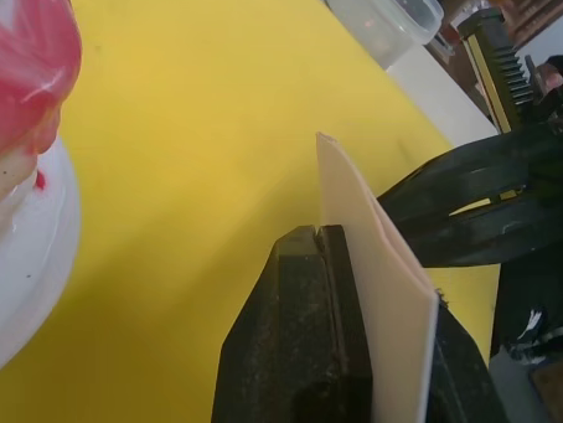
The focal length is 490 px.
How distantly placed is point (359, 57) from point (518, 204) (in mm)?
272

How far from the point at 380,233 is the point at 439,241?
0.216 ft

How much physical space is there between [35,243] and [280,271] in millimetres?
78

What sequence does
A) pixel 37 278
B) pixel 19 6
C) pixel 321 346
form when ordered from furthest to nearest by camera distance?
pixel 37 278, pixel 19 6, pixel 321 346

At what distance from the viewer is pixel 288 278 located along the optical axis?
0.226 ft

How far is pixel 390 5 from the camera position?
15.26 inches

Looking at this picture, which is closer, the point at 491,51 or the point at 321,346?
the point at 321,346

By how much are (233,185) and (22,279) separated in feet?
0.33

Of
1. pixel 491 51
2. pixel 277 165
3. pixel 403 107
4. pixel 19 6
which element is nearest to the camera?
pixel 19 6

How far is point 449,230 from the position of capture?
124 millimetres

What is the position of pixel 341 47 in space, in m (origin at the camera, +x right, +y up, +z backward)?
(0.045, 0.122, -0.363)

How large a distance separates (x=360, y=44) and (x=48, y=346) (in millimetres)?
343

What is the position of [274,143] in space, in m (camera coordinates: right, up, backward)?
(-0.003, 0.033, -0.238)

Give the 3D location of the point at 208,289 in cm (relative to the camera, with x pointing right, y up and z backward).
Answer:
(-2.4, -2.6, -16.6)

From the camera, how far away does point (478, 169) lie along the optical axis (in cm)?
12.5

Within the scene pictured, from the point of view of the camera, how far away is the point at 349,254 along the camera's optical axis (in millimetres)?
74

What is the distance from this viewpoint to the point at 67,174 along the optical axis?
13.2 cm

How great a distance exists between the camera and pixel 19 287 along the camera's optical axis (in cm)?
11.2

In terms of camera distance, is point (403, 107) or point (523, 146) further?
point (403, 107)

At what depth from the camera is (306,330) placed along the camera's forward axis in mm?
62

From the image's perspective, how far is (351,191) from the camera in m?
0.08

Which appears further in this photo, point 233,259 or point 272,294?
point 233,259

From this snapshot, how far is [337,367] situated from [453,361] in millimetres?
14
